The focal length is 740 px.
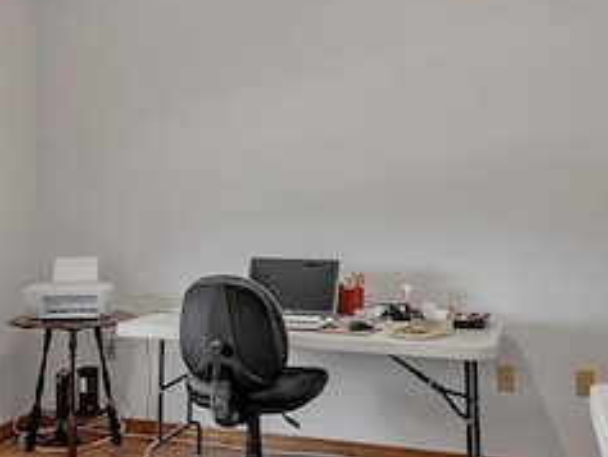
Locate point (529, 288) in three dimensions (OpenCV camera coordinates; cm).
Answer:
(91, 25, 311)

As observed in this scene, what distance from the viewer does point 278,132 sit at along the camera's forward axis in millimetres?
3401

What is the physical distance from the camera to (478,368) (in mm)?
2973

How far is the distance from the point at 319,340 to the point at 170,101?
153cm

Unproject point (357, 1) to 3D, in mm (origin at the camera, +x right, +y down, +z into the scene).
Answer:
(223, -999, 3303)

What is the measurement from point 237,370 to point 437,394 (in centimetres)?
110

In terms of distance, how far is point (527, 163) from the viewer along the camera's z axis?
10.2 ft

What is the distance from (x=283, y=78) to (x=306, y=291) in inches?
39.6

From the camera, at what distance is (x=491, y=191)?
10.3 feet

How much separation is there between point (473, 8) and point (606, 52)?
1.81 ft

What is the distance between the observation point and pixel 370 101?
3287 mm

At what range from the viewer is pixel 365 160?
3291 millimetres

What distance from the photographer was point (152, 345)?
142 inches

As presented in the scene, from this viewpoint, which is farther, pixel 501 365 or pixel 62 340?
pixel 62 340

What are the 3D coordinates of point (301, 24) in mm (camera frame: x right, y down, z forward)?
(-25, -923, 3373)

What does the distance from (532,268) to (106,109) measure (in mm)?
2146

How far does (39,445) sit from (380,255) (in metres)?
1.84

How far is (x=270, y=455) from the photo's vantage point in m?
3.34

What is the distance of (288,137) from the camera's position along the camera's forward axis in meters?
3.39
